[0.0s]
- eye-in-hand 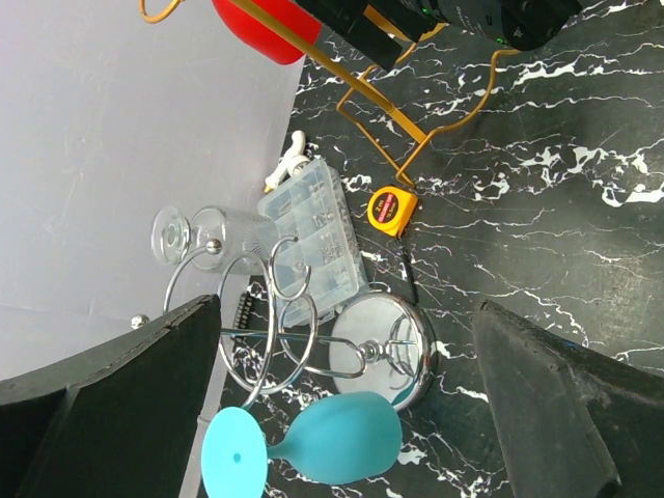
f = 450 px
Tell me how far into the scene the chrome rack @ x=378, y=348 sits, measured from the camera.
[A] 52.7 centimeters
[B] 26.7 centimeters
A
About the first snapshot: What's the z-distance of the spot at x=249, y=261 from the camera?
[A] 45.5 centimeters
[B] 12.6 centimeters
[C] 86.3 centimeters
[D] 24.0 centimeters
A
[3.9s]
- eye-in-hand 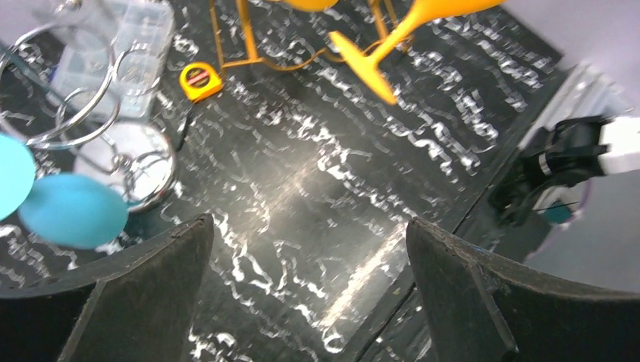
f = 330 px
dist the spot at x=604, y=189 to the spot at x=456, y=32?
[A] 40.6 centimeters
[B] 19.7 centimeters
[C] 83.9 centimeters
A
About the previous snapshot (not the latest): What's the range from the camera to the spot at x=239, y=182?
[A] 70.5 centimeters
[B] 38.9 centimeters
A
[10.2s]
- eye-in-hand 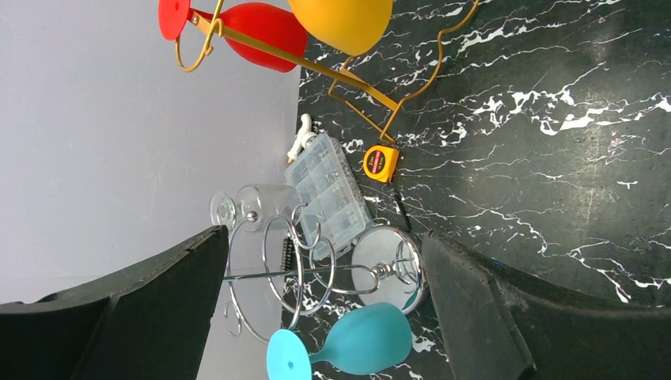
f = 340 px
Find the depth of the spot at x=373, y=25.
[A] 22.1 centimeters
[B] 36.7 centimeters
B
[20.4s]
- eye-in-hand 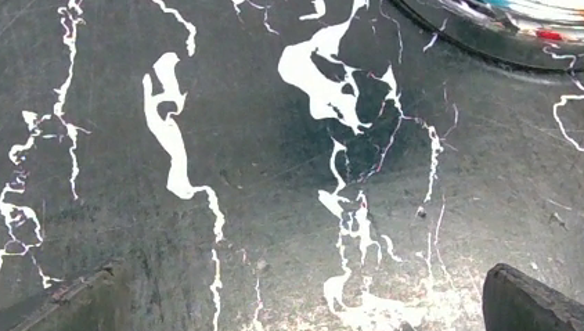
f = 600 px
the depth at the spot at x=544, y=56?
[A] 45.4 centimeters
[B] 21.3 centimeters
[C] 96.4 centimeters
B
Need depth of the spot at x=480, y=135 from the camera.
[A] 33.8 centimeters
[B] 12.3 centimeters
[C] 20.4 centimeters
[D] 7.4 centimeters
C
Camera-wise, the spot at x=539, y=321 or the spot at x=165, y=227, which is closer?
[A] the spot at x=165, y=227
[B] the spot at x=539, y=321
B
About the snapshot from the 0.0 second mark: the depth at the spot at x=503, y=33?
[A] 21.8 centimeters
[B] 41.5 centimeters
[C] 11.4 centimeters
A
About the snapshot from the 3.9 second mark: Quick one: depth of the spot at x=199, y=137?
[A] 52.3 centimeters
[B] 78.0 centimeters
A
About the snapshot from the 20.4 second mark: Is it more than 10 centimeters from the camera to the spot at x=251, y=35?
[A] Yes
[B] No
A
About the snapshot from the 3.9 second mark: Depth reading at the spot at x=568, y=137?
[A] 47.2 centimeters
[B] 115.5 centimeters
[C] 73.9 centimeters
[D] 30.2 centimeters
A
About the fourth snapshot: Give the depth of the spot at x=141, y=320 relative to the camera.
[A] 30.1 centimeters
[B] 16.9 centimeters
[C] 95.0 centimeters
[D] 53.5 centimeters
B
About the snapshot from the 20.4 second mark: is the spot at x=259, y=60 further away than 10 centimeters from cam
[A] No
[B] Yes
B
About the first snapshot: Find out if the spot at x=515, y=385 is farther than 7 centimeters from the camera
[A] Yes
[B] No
A
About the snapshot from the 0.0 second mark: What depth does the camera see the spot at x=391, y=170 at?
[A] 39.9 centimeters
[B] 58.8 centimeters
B
